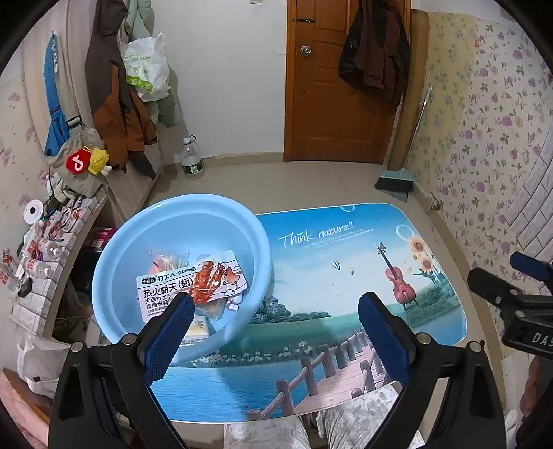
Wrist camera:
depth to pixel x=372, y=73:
95 centimetres.
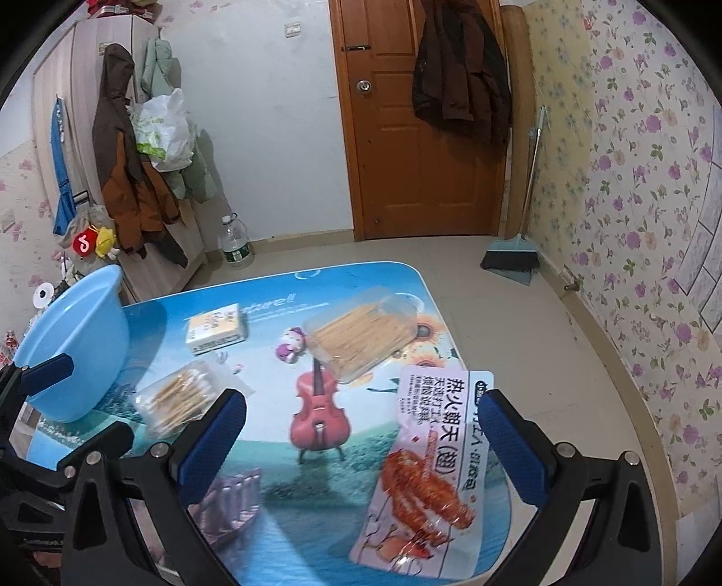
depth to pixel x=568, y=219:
95 centimetres.
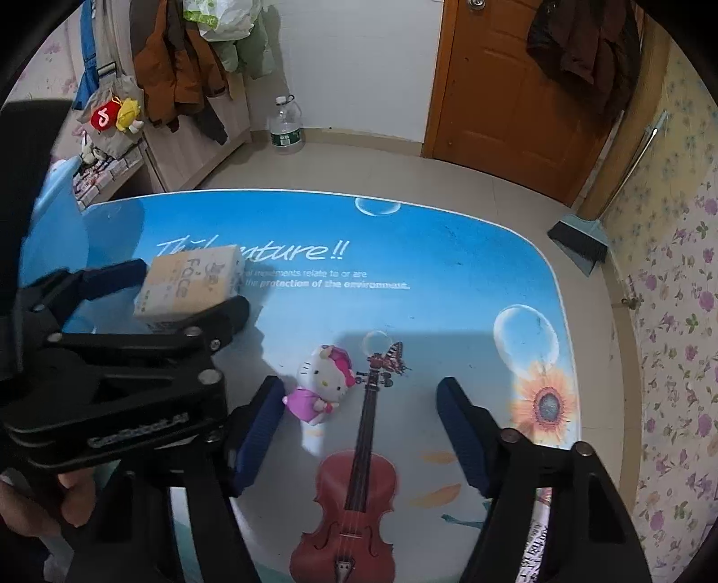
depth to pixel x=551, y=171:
105 centimetres.
